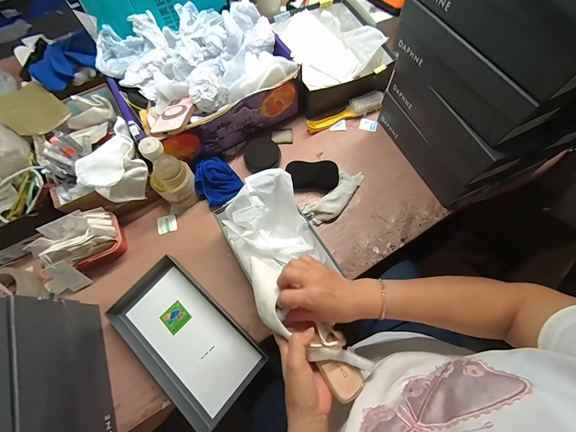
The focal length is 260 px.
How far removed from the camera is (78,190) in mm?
545

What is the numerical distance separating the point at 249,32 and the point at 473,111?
485mm

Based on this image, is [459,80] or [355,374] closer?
[355,374]

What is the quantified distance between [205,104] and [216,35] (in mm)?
150

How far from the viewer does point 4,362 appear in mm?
344

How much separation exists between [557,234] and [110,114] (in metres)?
1.393

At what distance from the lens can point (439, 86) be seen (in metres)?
0.484

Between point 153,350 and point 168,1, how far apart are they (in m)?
0.760

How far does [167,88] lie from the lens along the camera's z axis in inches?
23.98

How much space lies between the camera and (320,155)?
682mm

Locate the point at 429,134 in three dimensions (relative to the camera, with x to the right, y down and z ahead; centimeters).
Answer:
(30.1, -17.4, 55.6)

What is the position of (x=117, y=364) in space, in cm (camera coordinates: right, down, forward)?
(-34.3, 30.0, 52.6)

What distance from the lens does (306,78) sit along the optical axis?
0.780m

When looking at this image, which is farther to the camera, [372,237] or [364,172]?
[364,172]

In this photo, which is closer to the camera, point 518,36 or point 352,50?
point 518,36

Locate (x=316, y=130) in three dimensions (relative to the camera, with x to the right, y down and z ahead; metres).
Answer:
(0.075, -0.229, 0.701)

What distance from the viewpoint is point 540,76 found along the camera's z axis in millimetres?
336

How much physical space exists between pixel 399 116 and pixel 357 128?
116mm

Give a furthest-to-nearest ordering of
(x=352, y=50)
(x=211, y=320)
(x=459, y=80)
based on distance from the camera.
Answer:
(x=352, y=50), (x=211, y=320), (x=459, y=80)

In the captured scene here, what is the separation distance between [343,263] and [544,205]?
0.784m

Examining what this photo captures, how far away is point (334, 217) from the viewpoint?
603mm

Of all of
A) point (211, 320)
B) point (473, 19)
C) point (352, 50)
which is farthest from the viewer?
point (352, 50)

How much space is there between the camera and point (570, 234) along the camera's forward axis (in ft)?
2.739
